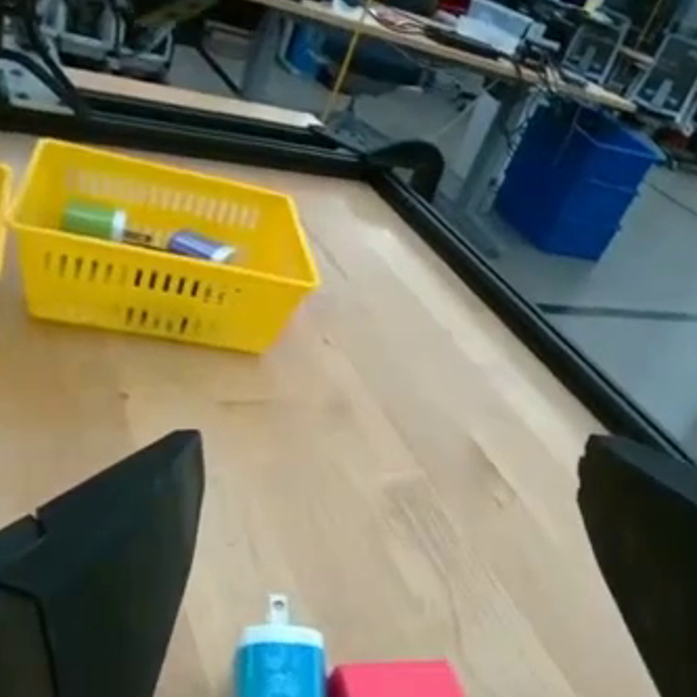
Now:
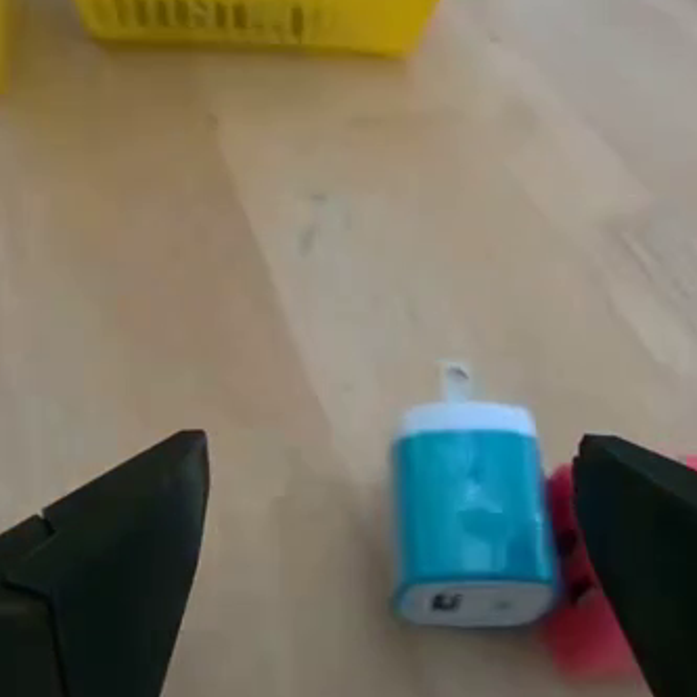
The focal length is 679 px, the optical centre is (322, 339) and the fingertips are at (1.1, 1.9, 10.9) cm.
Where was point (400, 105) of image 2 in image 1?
[255, 392]
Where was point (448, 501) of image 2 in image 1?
[267, 689]
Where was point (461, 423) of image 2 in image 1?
[279, 638]
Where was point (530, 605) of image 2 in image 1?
out of view
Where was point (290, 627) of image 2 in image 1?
out of view
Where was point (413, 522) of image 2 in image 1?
out of view
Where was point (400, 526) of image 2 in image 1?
out of view
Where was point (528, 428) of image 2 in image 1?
[320, 643]
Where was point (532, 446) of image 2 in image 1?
[321, 656]
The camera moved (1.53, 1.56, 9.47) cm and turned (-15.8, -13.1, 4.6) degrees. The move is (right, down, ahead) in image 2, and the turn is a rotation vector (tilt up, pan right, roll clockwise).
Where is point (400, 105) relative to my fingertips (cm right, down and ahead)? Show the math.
In image 1: (255, 392)
Lens distortion: small
Without the rotation = (255, 392) rotated by (15.8, 13.1, -4.6) degrees = (409, 201)
Disparity in y = 201 - 105 = 96 px
Pixels from centre = 201 - 339 = -138 px
Depth = (focal length * move down - pixels from centre * move ahead) / disparity = (679 * 1.56 - (-138) * 9.47) / 96 = (1059.24 - (-1306.86)) / 96 = 2366.1 / 96 = 24.6 cm
Right of the camera = (x - centre x) * depth / focal length = (400 - 322) * 24.6 / 679 = 2.8 cm
Down from the camera = (y - centre y) * depth / focal length = (105 - 339) * 24.6 / 679 = -8.5 cm
From the fingertips = (right, down, depth) - fingertips = (2.8, -8.5, 24.6) - (1.1, 1.9, 10.9) = (1.7, -10.4, 13.7) cm
If I closed now, would that point be between the fingertips? no
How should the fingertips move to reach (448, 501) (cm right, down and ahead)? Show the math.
In image 1: (267, 689)
Lens distortion: small, but there's too little parallax to triangulate reliably
Estimated depth ≈ 12.0 cm
Right of the camera = (x - centre x) * depth / focal length = (448 - 322) * 12.0 / 679 = 2.2 cm
Down from the camera = (y - centre y) * depth / focal length = (501 - 339) * 12.0 / 679 = 2.9 cm
From the fingertips = (right, down, depth) - fingertips = (2.2, 2.9, 12.0) - (1.1, 1.9, 10.9) = (1.1, 1.0, 1.1) cm
If I closed now, would that point be between the fingertips? maybe
